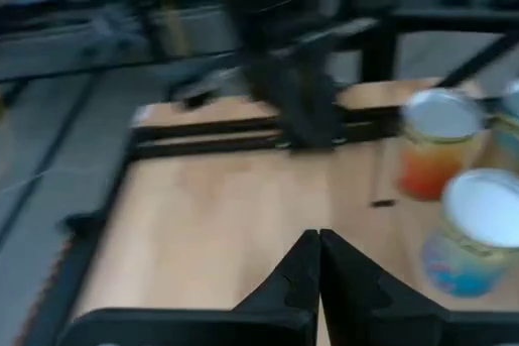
[request] Is the gripper's horizontal pixel coordinate smaller or larger than the tomato can at pixel (442,115)'s, when x is measured from the right edge of the camera image?
[reply] larger
[request] Swinging the camera to the left, is the tomato can at pixel (442,115) lost from view earlier or later than the middle of the current shot?
[reply] earlier
